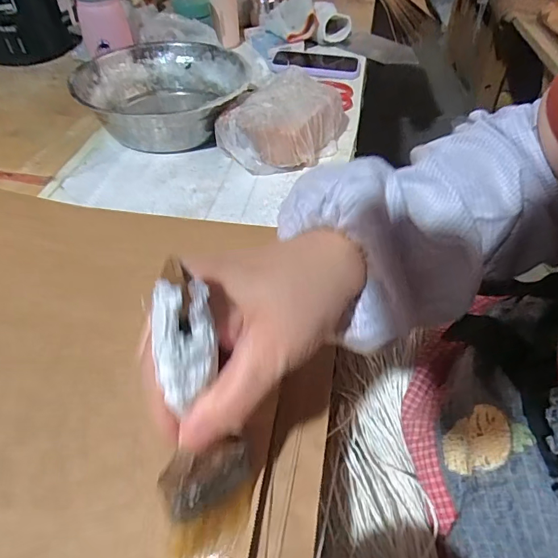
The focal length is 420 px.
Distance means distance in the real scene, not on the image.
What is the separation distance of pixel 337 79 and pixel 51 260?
0.548 m

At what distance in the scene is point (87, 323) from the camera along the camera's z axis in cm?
34.2

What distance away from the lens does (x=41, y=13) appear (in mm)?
743

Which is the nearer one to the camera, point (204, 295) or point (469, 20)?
point (204, 295)

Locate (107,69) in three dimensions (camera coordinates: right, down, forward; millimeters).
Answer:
(-248, -302, 606)

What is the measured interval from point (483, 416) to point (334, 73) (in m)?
0.622

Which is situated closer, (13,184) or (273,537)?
(273,537)

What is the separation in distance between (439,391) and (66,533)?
298mm

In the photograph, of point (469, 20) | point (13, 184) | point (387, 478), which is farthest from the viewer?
point (469, 20)

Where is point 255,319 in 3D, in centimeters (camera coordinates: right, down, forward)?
(-1.0, 1.7, 18.0)

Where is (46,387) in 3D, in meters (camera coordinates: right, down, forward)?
(-0.166, 0.077, 0.300)

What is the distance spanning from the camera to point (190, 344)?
162 millimetres

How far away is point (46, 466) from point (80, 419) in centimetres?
3.3

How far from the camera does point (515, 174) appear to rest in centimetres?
25.8

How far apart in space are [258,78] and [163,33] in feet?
0.546

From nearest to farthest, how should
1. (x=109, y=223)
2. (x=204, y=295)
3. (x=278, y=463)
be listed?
(x=204, y=295)
(x=278, y=463)
(x=109, y=223)

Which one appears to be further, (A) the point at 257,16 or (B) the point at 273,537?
(A) the point at 257,16

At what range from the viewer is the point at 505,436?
26.3cm

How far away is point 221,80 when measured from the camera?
0.632 meters

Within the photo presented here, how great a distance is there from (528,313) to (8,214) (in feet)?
1.585

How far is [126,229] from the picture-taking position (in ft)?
1.385

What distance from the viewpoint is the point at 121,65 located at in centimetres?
62.2

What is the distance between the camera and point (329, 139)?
56.9 cm
